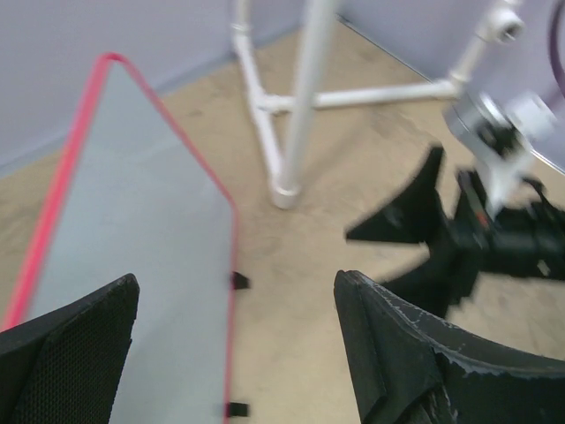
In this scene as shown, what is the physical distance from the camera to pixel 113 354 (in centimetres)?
10.7

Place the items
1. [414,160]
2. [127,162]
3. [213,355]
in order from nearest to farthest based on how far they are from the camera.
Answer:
[127,162]
[213,355]
[414,160]

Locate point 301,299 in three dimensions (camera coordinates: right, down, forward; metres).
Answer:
(0.024, 0.115, 0.496)

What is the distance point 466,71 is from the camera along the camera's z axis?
2.200 feet

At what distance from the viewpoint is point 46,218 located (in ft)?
0.722

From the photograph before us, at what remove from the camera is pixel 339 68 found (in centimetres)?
74.4

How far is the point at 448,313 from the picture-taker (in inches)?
10.78

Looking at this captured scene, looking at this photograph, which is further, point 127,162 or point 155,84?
point 155,84

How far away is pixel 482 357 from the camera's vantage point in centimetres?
7.2

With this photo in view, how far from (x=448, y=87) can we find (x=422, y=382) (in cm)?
72.8

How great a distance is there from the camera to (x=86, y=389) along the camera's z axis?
3.54 inches

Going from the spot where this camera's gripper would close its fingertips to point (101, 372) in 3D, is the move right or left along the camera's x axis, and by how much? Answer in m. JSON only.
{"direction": "left", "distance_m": 0.033}

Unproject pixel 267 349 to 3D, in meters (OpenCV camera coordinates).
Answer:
(-0.019, 0.167, 0.459)

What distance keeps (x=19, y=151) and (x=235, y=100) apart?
363 millimetres

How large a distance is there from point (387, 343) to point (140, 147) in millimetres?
291

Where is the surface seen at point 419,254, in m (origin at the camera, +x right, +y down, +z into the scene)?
(0.193, 0.061, 0.545)

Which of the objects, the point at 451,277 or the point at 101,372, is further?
the point at 451,277

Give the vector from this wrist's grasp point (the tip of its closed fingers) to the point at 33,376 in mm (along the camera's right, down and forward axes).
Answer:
(-31, 5, -79)

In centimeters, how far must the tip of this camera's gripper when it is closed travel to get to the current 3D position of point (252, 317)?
34.8

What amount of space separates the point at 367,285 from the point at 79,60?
0.609m

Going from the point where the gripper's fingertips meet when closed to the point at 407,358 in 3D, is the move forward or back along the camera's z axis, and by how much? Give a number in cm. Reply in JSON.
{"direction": "back", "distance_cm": 6.7}

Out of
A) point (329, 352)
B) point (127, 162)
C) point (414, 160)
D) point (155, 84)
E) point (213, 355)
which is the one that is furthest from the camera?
point (155, 84)

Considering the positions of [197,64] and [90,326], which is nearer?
[90,326]

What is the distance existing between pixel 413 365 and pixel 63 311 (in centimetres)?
8.5

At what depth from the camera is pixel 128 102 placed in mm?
319

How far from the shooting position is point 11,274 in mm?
477

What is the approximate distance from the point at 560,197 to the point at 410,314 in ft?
2.183
